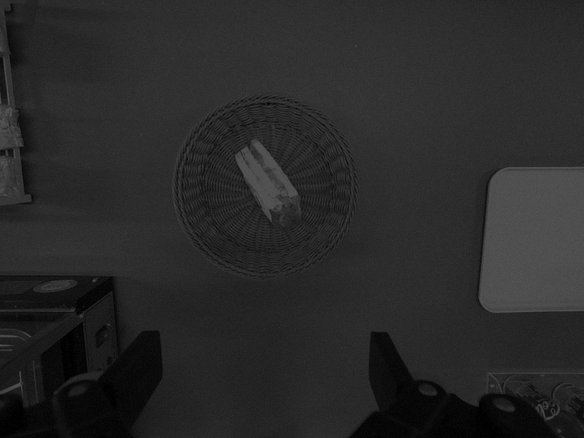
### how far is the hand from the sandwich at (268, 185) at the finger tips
I estimate 35.2 cm.

